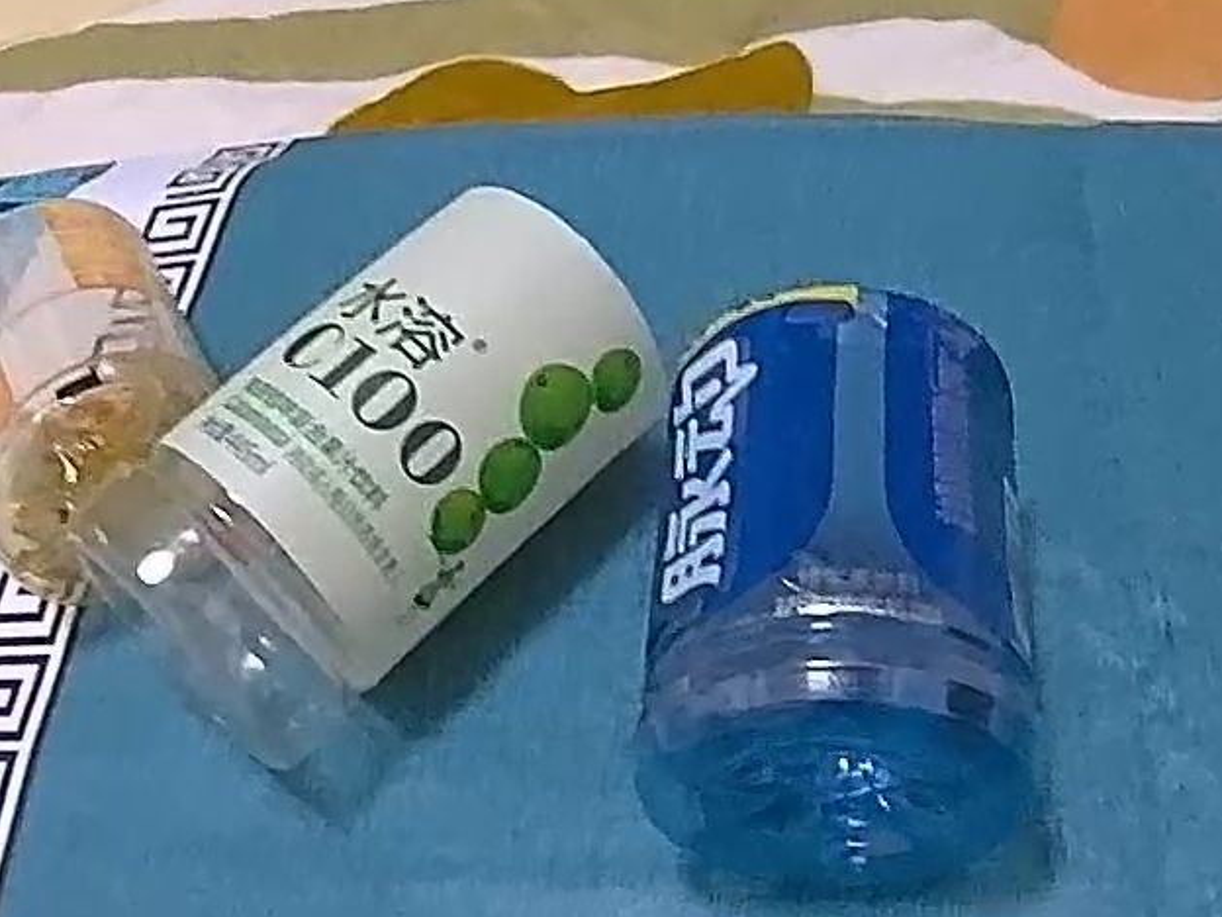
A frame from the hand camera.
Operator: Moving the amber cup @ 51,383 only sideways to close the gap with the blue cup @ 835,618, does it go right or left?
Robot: Right
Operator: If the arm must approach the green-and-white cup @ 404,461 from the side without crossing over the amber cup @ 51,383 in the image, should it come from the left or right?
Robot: Right
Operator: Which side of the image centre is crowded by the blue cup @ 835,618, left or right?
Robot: Right
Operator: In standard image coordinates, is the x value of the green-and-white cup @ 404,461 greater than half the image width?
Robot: No
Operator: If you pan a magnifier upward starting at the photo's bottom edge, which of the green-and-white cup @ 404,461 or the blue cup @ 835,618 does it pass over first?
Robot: The blue cup
